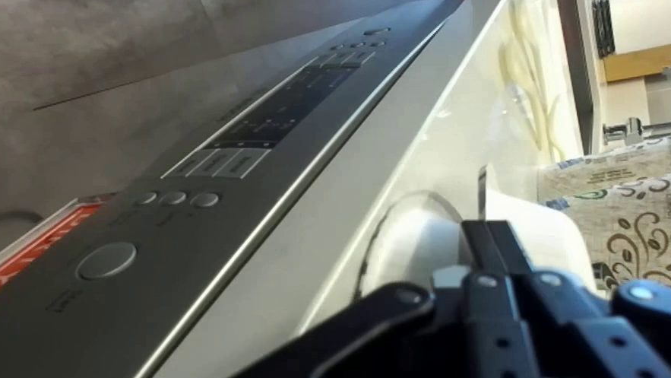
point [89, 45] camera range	109 cm
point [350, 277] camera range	19 cm
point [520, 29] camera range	47 cm
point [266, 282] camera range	19 cm
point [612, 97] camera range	156 cm
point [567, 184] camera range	45 cm
